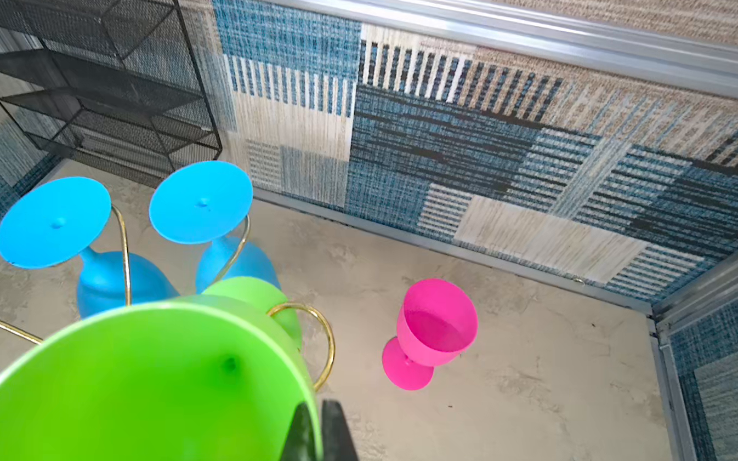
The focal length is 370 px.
Pixel (566, 260) sits 68.6 cm from the camera.
Comparing how far pixel (179, 179) and pixel (460, 371) are from the camera, the nearer is pixel (179, 179).
Weighing pixel (639, 227) against pixel (513, 85) for camera distance, the nearer is pixel (513, 85).
Measured in 3D, the distance from pixel (179, 179) to pixel (543, 331) is 57.5 cm.
The depth of pixel (603, 434) is 55.5 cm.
